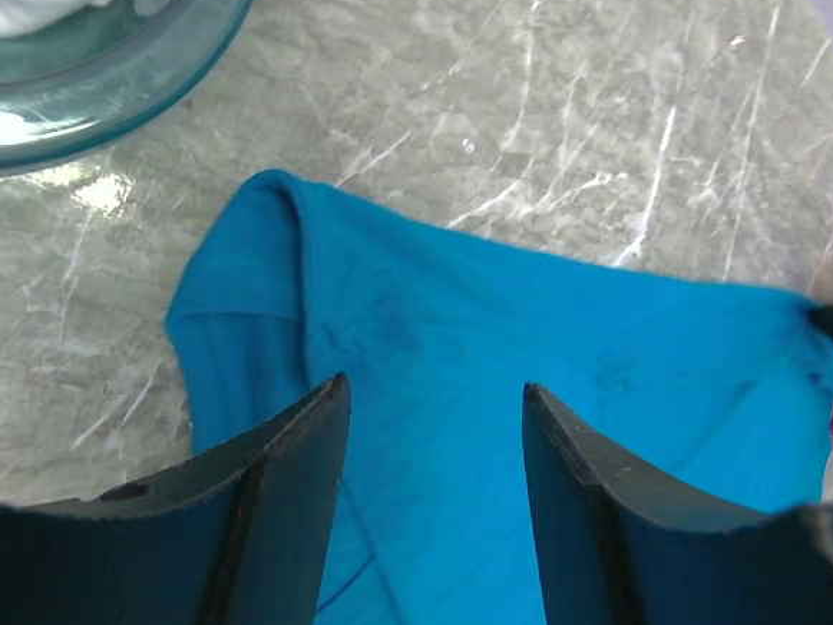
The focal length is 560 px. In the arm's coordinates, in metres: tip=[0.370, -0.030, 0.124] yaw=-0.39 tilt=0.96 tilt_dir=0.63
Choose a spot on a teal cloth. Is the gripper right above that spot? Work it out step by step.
Teal cloth: at (310, 283)
Where the gripper would land: (293, 346)
Offset right in the picture ≈ 0.006 m
Offset up in the picture ≈ 0.026 m
Picture right, in the arm's axes = (cos(yaw), sin(yaw)) = (cos(-0.39), sin(-0.39)) = (0.925, -0.380)
Picture up, in the arm's axes = (-sin(yaw), cos(yaw)) = (0.380, 0.925)
Move = offset right · picture right + offset up · picture up = 0.006 · (0.925, -0.380) + 0.026 · (0.380, 0.925) = (0.015, 0.022) m
New position = tip + move = (0.370, -0.030) + (0.015, 0.022) = (0.385, -0.008) m
Distance to move = √(0.015² + 0.022²) = 0.027 m
Lined up (within 0.02 m)? 0.027 ≥ 0.02, so no
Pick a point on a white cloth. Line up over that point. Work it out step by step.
White cloth: at (33, 3)
Where the gripper would land: (293, 346)
Offset right in the picture ≈ -0.081 m
Offset up in the picture ≈ 0.108 m
Picture right, in the arm's axes = (cos(yaw), sin(yaw)) = (cos(-0.39), sin(-0.39)) = (0.925, -0.380)
Picture up, in the arm's axes = (-sin(yaw), cos(yaw)) = (0.380, 0.925)
Move = offset right · picture right + offset up · picture up = -0.081 · (0.925, -0.380) + 0.108 · (0.380, 0.925) = (-0.034, 0.131) m
New position = tip + move = (0.370, -0.030) + (-0.034, 0.131) = (0.336, 0.101) m
Distance to move = √((-0.034)² + 0.131²) = 0.135 m
Lined up before the move (within 0.02 m)? 0.135 ≥ 0.02, so no
